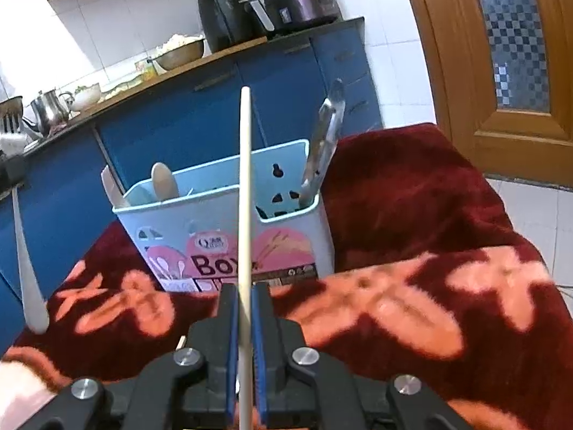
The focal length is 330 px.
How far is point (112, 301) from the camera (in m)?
0.353
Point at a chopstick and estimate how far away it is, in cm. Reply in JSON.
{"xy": [247, 211], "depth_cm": 13.3}
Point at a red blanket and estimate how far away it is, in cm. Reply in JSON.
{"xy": [429, 293], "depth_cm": 21.4}
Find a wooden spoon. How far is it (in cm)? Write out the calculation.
Pixel: (164, 181)
Edge pixels: (158, 162), (169, 199)
Size in the image = sqrt((169 - 158)^2 + (199 - 162)^2) = 39 px
True size ≈ 3.3 cm
Distance = focal length * true size / size in the image = 330 * 3.3 / 39 = 27.9 cm
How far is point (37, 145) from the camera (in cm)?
62.9
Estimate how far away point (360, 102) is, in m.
1.360
